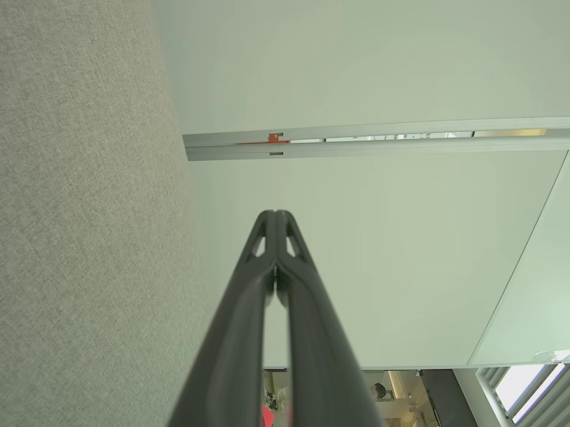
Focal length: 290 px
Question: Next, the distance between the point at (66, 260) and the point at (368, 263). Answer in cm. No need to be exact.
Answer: 88 centimetres

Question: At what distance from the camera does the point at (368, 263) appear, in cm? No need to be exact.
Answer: 94 centimetres

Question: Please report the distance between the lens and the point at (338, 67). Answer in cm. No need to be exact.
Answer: 65 centimetres

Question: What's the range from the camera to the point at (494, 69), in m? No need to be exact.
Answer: 0.66 metres

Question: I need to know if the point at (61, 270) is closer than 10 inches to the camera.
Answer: yes

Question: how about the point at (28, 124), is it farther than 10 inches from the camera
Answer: no

